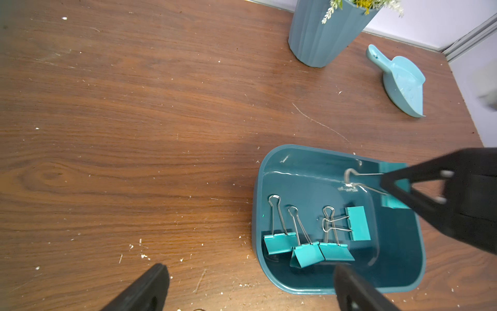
Q1. Which image half, left or right, should the arm drop a lid in so it is on the other side from the teal-green binder clip @ column 335, row 252?
A1. left

Q2. Which side of the teal binder clip @ column 280, row 243 do I put my fingers on to slide it farther from the gripper, right or left, in the camera view?
A2. left

Q3. Bucketing x into two bins where bin 0 is the left half, which does the teal-green binder clip @ column 335, row 252 fall in, column 0 or column 1?
A3. column 1

